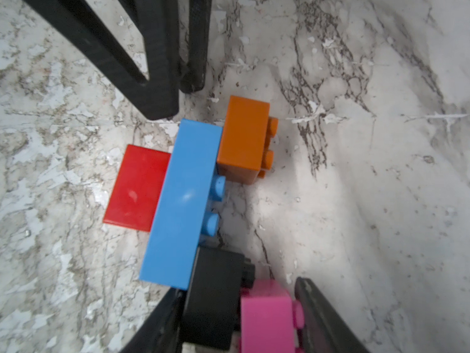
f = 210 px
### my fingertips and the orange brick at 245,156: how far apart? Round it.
around 6 centimetres

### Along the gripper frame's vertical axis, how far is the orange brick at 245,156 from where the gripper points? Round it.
up: 5 centimetres

